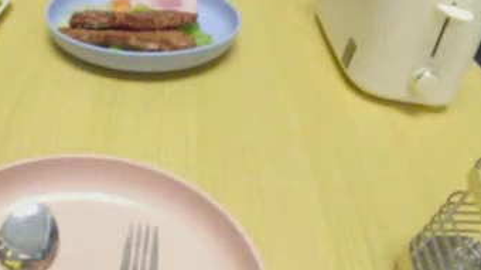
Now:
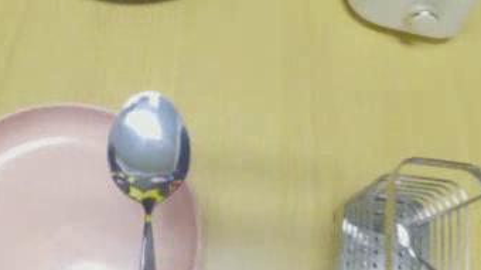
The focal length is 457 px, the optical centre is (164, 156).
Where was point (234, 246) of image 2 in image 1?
out of view
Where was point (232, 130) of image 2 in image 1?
[265, 192]
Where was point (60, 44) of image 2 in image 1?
[63, 111]
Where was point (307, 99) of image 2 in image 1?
[333, 162]
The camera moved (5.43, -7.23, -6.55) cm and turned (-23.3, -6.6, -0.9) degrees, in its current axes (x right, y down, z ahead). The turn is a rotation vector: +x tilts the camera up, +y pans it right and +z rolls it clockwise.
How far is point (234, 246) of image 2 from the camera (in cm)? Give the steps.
In image 1: out of view, so can't triangulate
Estimated depth ≈ 31.8 cm
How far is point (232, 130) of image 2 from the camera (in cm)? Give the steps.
In image 1: (265, 192)
Lens distortion: too large to triangulate
Estimated depth ≈ 36.0 cm
